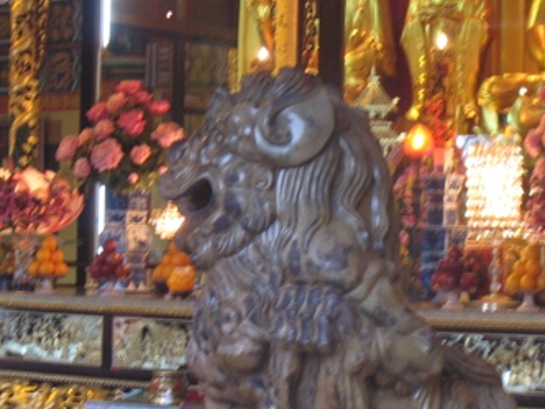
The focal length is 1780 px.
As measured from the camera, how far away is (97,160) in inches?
208

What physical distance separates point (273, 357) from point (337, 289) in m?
0.16

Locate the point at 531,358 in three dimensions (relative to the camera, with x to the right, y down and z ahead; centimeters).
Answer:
(58, 35, 398)

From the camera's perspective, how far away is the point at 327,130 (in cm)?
292

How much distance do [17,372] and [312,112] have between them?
2.49 metres

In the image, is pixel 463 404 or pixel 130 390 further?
pixel 130 390

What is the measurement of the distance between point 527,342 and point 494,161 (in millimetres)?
1281

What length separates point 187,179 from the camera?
303cm

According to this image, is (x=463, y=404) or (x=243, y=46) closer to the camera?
(x=463, y=404)

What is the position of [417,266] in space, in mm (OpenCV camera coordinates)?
(471, 203, 5779)

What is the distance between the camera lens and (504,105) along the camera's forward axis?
6.42 m

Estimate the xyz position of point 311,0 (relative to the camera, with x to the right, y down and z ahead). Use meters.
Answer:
(0.15, -0.77, 6.77)

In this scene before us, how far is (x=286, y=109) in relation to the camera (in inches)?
115

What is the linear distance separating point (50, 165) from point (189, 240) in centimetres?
574

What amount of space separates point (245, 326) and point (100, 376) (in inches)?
83.8

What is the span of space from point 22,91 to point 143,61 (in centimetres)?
54

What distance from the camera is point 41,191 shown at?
5.62 meters

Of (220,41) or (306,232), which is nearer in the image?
(306,232)

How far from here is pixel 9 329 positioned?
5243 mm

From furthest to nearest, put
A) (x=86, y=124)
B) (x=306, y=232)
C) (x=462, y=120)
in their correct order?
1. (x=86, y=124)
2. (x=462, y=120)
3. (x=306, y=232)

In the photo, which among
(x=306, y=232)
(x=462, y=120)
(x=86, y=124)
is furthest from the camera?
(x=86, y=124)

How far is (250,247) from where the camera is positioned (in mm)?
2955

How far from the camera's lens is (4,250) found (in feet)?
19.0
